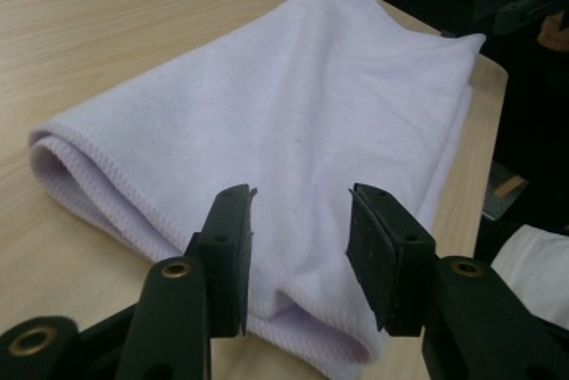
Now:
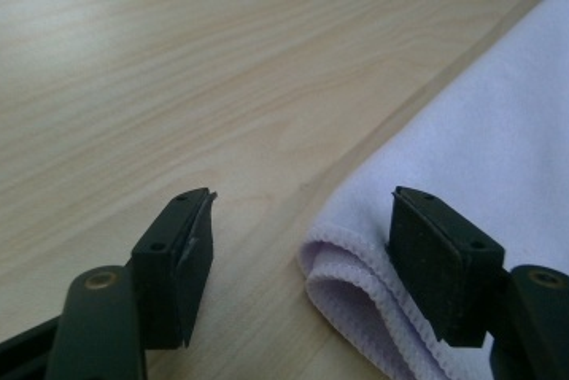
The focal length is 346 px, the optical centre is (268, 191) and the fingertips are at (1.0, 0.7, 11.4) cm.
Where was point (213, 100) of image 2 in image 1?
[50, 61]
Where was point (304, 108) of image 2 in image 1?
[118, 65]
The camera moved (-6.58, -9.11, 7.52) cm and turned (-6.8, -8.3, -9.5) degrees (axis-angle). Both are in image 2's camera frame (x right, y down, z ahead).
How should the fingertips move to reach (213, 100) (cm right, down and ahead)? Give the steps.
In image 1: (50, 61)
Lens distortion: small
Without the rotation = (50, 61) rotated by (6.8, 8.3, 9.5) degrees = (131, -7)
Shift in y = -7 − 100 = -107 px
Pixels from centre = -7 − 191 = -198 px
Depth = (focal length × move down − pixels from centre × move ahead) ÷ shift = (346 × (-9.11) − (-198) × 7.52) ÷ (-107) = (-3152.06 − (-1488.96)) ÷ (-107) = -1663.1 ÷ (-107) = 15.5 cm
Right of the camera = (x − centre x) × depth ÷ focal length = (213 − 268) × 15.5 ÷ 346 = -2.5 cm
Down from the camera = (y − centre y) × depth ÷ focal length = (100 − 191) × 15.5 ÷ 346 = -4.1 cm
From the fingertips = (right, down, depth) − fingertips = (-2.5, -4.1, 15.5) − (1.0, 0.7, 11.4) = (-3.5, -4.8, 4.1) cm
Would closing now pinch that exact spot? no
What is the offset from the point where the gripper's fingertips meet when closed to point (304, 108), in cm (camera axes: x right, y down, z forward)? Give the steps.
In image 1: (118, 65)
Lens distortion: small
Without the rotation = (118, 65) rotated by (6.8, 8.3, 9.5) degrees = (194, 4)
Shift in x = 194 − 304 = -110 px
Pixels from centre = 194 − 268 = -74 px
Depth = (focal length × move right − pixels from centre × move ahead) ÷ shift = (346 × (-6.58) − (-74) × 7.52) ÷ (-110) = (-2276.68 − (-556.48)) ÷ (-110) = -1720.2 ÷ (-110) = 15.6 cm
Right of the camera = (x − centre x) × depth ÷ focal length = (304 − 268) × 15.6 ÷ 346 = 1.6 cm
Down from the camera = (y − centre y) × depth ÷ focal length = (108 − 191) × 15.6 ÷ 346 = -3.7 cm
From the fingertips = (right, down, depth) − fingertips = (1.6, -3.7, 15.6) − (1.0, 0.7, 11.4) = (0.6, -4.4, 4.2) cm
Would closing now pinch that exact spot? no
